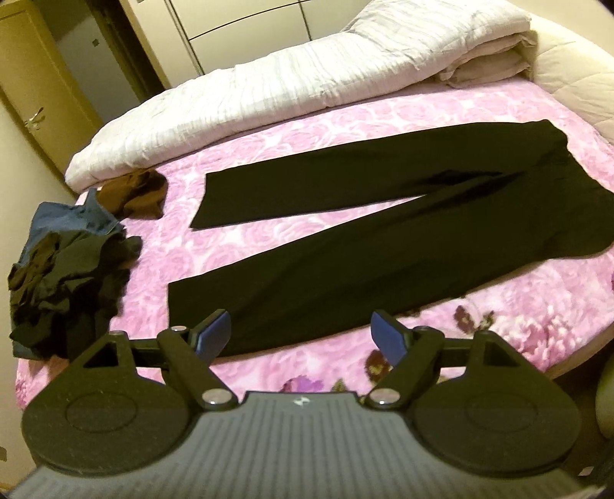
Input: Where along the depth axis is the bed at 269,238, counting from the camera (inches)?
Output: 23.1
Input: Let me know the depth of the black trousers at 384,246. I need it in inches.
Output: 19.4
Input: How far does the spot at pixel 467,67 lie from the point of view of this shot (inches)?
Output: 28.4
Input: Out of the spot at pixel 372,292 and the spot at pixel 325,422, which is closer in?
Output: spot at pixel 325,422
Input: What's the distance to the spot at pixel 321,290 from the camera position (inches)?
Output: 18.6
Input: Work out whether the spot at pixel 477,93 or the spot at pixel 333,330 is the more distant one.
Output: spot at pixel 477,93
